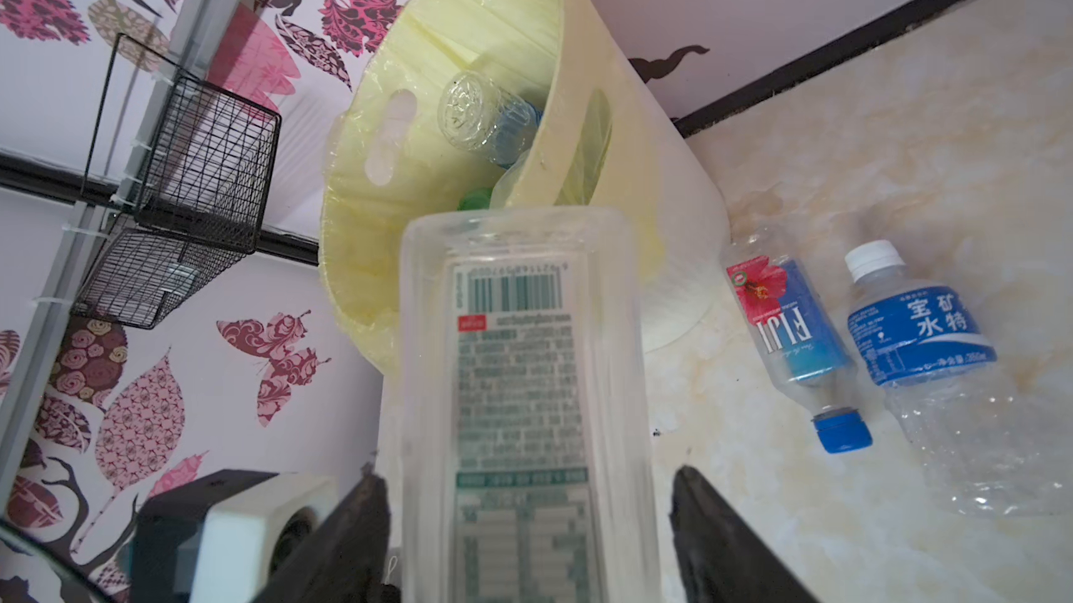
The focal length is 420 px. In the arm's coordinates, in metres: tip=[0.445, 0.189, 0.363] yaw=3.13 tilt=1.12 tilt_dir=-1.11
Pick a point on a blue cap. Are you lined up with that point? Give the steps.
Blue cap: at (842, 433)
Spot straight below the gripper: (522, 492)
Gap right in the picture ≈ 0.021 m
Gap up in the picture ≈ 0.025 m
Picture right, in the arm's axes = (cos(yaw), sin(yaw)) = (cos(3.13), sin(3.13)) = (-1.000, 0.012)
Picture up, in the arm's axes = (-sin(yaw), cos(yaw)) = (-0.012, -1.000)
Move = gap right × picture right + gap up × picture up = 0.021 × (-1.000, 0.012) + 0.025 × (-0.012, -1.000) = (-0.021, -0.025) m
Goal = tip + move = (0.445, 0.189) + (-0.021, -0.025) = (0.424, 0.164) m
Distance to move = √((-0.021)² + (-0.025)²) = 0.033 m
Lined up (within 0.02 m)? 0.033 ≥ 0.02, so no
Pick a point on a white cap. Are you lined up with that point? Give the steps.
White cap: at (872, 256)
Spot straight below the gripper: (522, 492)
Gap right in the picture ≈ 0.071 m
Gap up in the picture ≈ 0.132 m
Picture right, in the arm's axes = (cos(yaw), sin(yaw)) = (cos(3.13), sin(3.13)) = (-1.000, 0.012)
Picture up, in the arm's axes = (-sin(yaw), cos(yaw)) = (-0.012, -1.000)
Move = gap right × picture right + gap up × picture up = 0.071 × (-1.000, 0.012) + 0.132 × (-0.012, -1.000) = (-0.073, -0.131) m
Goal = tip + move = (0.445, 0.189) + (-0.073, -0.131) = (0.372, 0.058) m
Distance to move = √((-0.073)² + (-0.131)²) = 0.150 m
Lined up (within 0.02 m)? 0.150 ≥ 0.02, so no
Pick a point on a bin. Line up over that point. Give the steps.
Bin: at (501, 16)
Spot straight below the gripper: (522, 492)
Gap right in the picture ≈ -0.100 m
Gap up in the picture ≈ 0.325 m
Picture right, in the arm's axes = (cos(yaw), sin(yaw)) = (cos(3.13), sin(3.13)) = (-1.000, 0.012)
Picture up, in the arm's axes = (-sin(yaw), cos(yaw)) = (-0.012, -1.000)
Move = gap right × picture right + gap up × picture up = -0.100 × (-1.000, 0.012) + 0.325 × (-0.012, -1.000) = (0.096, -0.326) m
Goal = tip + move = (0.445, 0.189) + (0.096, -0.326) = (0.541, -0.137) m
Distance to move = √(0.096² + (-0.326)²) = 0.340 m
Lined up before the move (within 0.02 m)? 0.340 ≥ 0.02, so no
